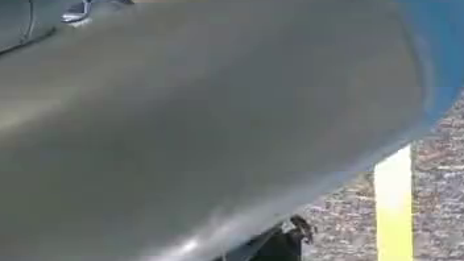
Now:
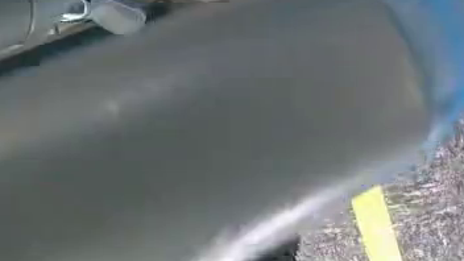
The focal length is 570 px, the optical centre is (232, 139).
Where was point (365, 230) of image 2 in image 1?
out of view
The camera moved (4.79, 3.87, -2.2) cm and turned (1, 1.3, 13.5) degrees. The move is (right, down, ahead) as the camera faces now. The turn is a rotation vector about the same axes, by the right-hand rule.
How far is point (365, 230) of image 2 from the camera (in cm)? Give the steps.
In image 1: out of view, so can't triangulate
Estimated depth ≈ 79.9 cm
